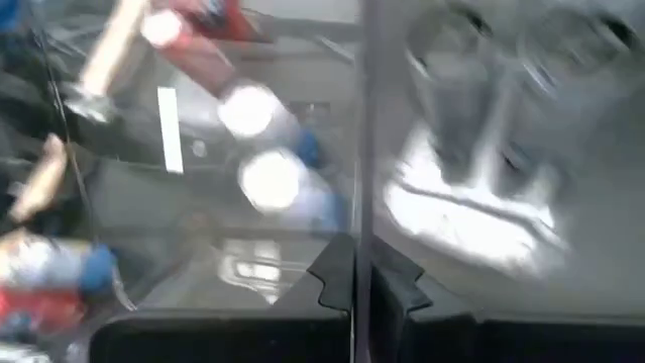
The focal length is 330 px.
depth of the surface at x=40, y=301 (cm) = 47.0
farther one between the surface at x=182, y=133 and the surface at x=561, y=263 = surface at x=182, y=133
front-most of the surface at x=449, y=152, the surface at x=249, y=229 = surface at x=449, y=152
the surface at x=561, y=263 to the surface at x=40, y=301 straight line (cm) = 66.6
